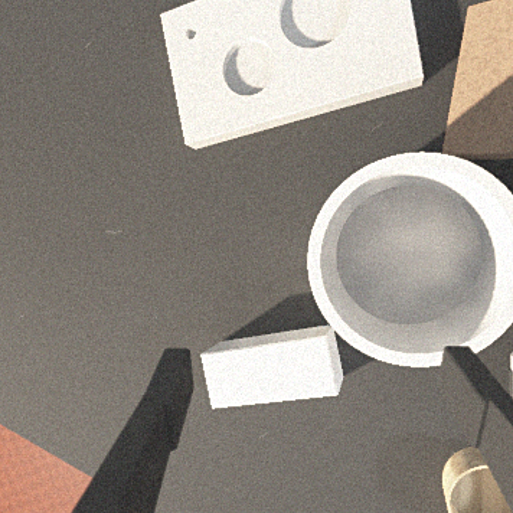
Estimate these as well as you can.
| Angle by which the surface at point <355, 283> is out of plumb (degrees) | 90 degrees |
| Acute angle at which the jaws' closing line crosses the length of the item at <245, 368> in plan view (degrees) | 11 degrees |
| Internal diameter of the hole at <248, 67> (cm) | 3 cm |
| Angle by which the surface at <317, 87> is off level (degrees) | 0 degrees |
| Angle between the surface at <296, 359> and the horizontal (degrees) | 0 degrees |
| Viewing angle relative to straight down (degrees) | 18 degrees |
